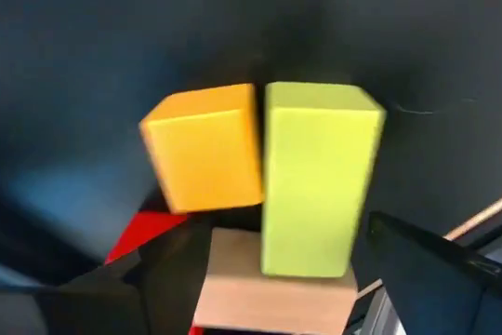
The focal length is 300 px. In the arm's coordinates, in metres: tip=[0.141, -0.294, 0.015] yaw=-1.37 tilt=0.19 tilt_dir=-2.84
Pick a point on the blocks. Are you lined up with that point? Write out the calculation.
Blocks: pixel (317, 177)
Where the gripper would land: (291, 223)
Error right in the picture ≈ 0.004 m
Error up in the picture ≈ 0.031 m
Picture right, in the arm's axes = (cos(yaw), sin(yaw)) = (cos(-1.37), sin(-1.37)) = (0.199, -0.980)
Picture up, in the arm's axes = (-sin(yaw), cos(yaw)) = (0.980, 0.199)
Move = error right × picture right + error up × picture up = 0.004 × (0.199, -0.980) + 0.031 × (0.980, 0.199) = (0.031, 0.002) m
Goal = tip + move = (0.141, -0.294) + (0.031, 0.002) = (0.172, -0.292) m
Distance to move = √(0.031² + 0.002²) = 0.031 m
Lined up (within 0.02 m)? 0.031 ≥ 0.02, so no
